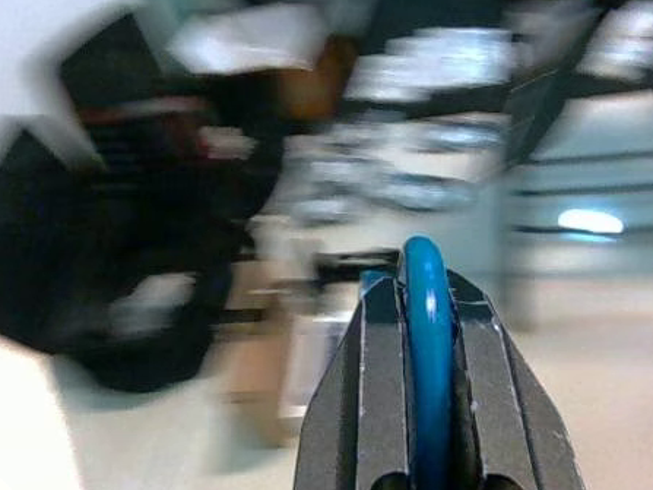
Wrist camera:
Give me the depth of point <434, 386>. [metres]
It's roughly 0.079 m from the lens.

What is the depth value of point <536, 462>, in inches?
About 2.6 in.

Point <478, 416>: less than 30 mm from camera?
no

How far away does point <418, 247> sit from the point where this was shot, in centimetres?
I'd estimate 10.0 cm.

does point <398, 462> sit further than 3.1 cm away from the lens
yes

